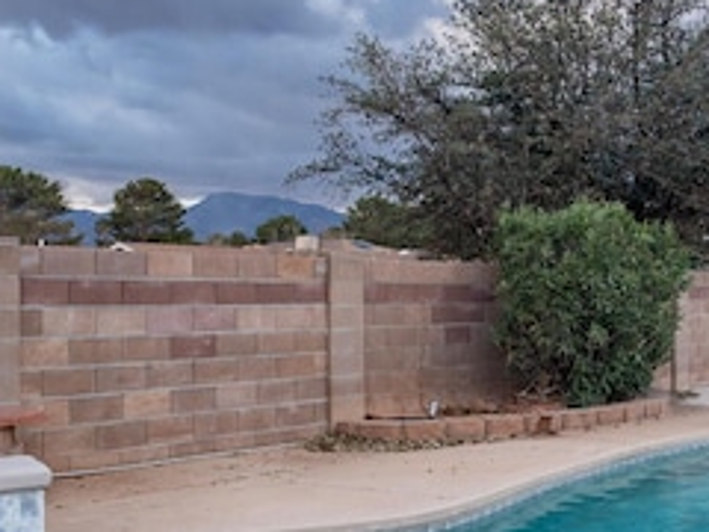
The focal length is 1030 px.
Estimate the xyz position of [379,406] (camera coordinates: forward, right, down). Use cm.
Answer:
(1088, 29, 148)

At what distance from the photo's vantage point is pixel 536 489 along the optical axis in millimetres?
8190

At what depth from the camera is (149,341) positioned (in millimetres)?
8883

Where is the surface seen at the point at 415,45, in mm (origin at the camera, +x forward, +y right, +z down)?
(15744, 957, -3301)

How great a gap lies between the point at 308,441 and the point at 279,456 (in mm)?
639

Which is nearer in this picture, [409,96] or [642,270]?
[642,270]

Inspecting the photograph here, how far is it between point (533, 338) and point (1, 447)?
563 centimetres

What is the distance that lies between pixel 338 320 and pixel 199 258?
5.48 ft

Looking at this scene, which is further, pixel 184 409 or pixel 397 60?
pixel 397 60

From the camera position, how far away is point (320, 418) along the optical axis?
33.4 feet

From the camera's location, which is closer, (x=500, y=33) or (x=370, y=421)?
(x=370, y=421)

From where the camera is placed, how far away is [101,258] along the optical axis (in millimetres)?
8645

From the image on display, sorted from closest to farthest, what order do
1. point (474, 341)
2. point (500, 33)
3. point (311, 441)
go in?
point (311, 441)
point (474, 341)
point (500, 33)

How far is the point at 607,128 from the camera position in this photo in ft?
45.4

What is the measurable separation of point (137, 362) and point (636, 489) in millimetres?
4353

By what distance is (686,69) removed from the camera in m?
14.1

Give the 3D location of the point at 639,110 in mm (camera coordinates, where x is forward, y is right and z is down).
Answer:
(14045, 3979, -2177)

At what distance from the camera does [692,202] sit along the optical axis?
14.7 metres

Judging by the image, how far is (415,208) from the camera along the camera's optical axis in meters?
16.4

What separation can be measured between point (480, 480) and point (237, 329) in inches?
107

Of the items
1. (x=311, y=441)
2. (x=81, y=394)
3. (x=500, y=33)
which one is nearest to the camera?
(x=81, y=394)

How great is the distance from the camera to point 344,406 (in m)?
10.3

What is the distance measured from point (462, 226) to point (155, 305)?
7688mm
